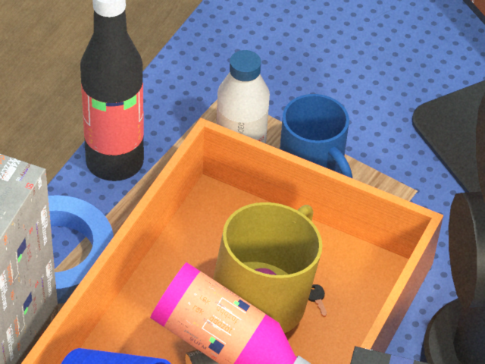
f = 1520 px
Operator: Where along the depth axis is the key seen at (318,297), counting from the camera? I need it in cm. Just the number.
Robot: 145
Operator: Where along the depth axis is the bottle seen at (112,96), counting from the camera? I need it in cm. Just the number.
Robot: 145
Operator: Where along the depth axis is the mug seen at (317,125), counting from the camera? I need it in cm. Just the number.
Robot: 155
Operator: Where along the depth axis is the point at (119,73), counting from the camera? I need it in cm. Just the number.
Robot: 144
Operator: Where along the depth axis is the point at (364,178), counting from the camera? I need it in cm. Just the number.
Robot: 156
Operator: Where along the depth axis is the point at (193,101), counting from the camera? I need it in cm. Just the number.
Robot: 163
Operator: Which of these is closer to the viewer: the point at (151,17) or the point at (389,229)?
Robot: point at (389,229)
